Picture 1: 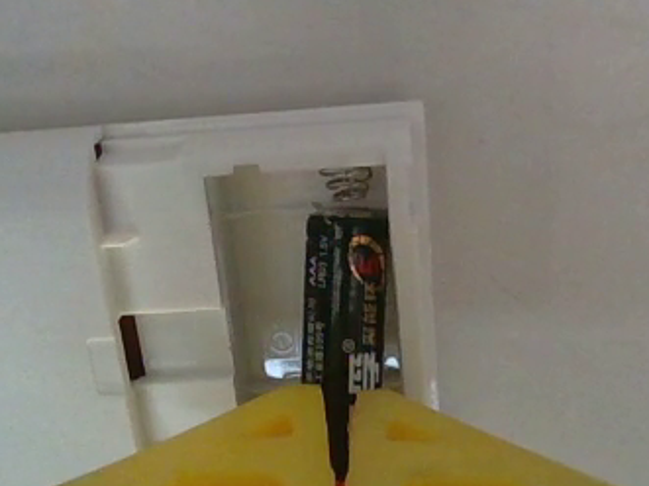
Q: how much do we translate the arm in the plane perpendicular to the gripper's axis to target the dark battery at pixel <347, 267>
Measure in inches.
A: 0.0 inches to the right and 0.6 inches up.
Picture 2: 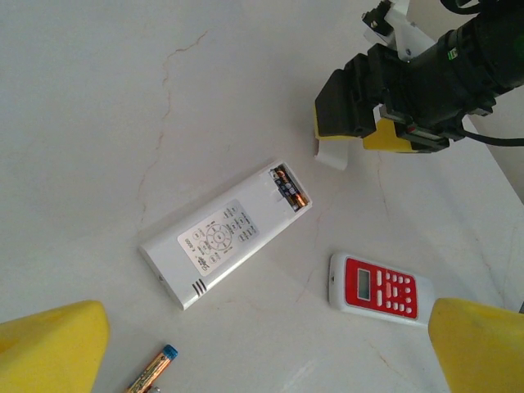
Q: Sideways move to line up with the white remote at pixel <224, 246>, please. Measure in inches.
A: 1.2 inches to the left.
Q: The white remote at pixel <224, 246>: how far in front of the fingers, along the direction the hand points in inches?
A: ~5.3 inches.
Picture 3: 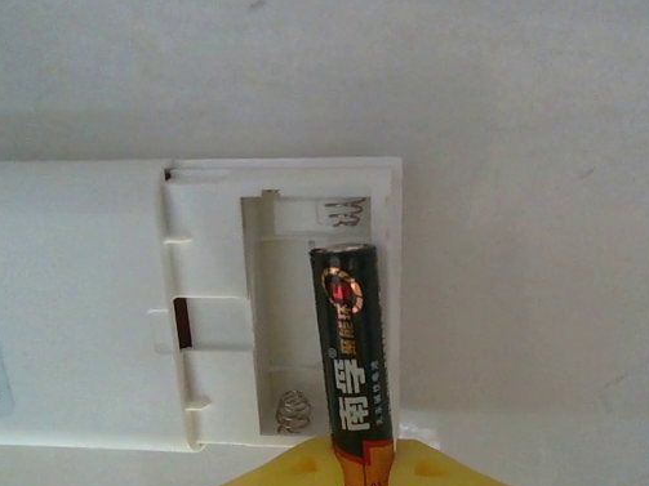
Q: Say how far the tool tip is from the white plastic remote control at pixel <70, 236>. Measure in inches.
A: ~2.6 inches.
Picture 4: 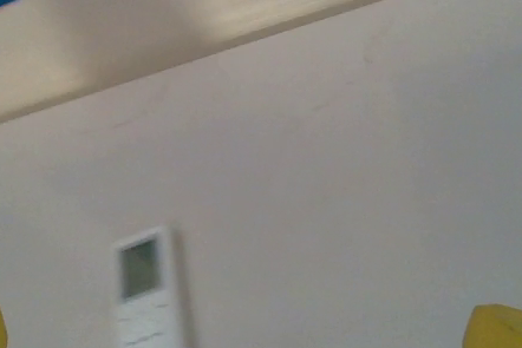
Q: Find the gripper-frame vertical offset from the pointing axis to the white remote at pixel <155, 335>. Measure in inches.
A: 7.6 inches down.
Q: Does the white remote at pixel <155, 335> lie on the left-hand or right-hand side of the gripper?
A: Left.
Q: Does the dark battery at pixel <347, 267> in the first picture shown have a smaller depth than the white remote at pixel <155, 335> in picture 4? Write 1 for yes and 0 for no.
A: 1
